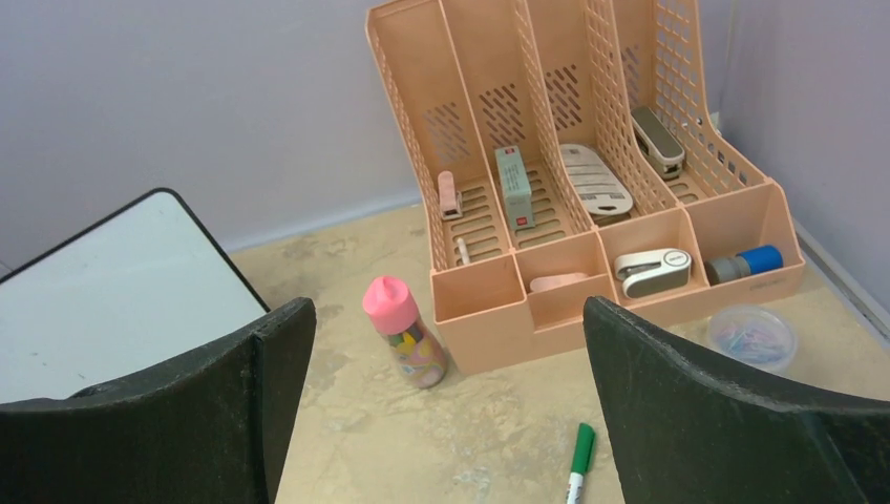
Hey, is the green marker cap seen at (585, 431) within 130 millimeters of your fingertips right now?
No
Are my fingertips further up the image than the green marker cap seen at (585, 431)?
Yes
